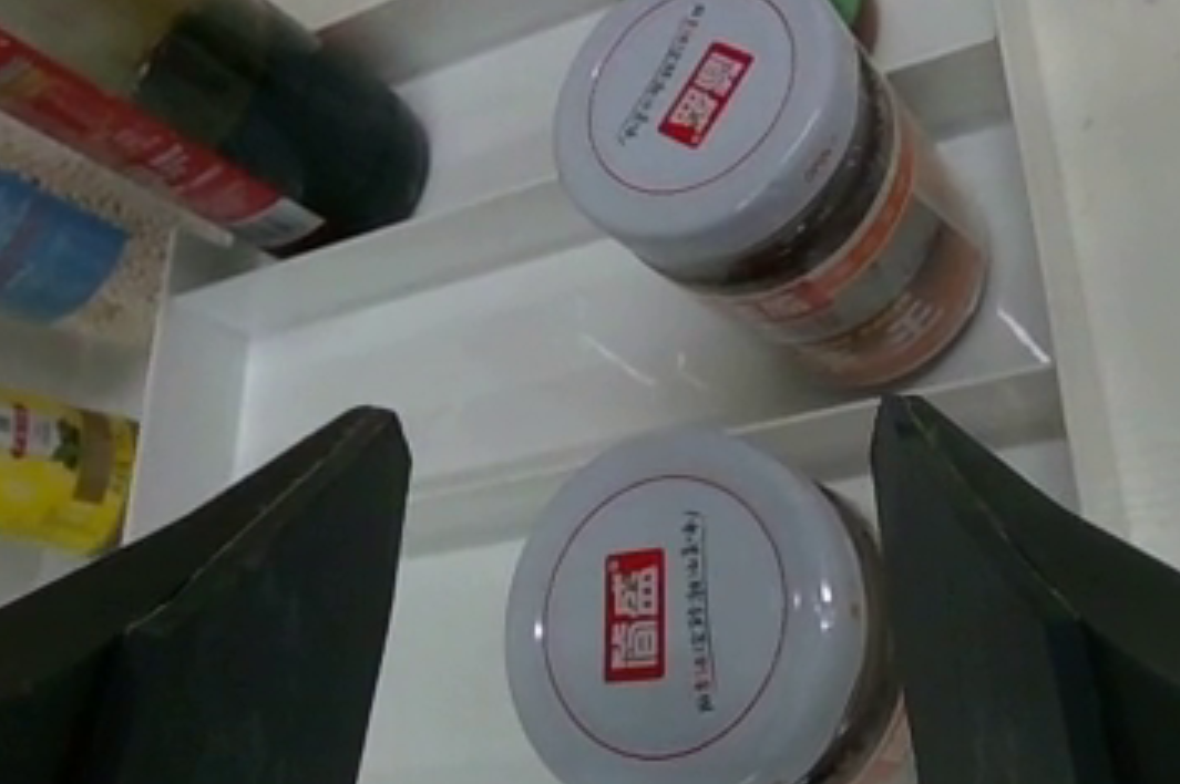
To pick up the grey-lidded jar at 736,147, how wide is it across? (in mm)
55
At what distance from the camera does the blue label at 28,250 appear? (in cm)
39.2
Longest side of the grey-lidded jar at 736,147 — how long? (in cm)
10.6
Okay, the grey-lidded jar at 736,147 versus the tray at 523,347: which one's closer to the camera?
grey-lidded jar
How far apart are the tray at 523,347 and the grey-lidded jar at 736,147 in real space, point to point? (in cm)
14.9
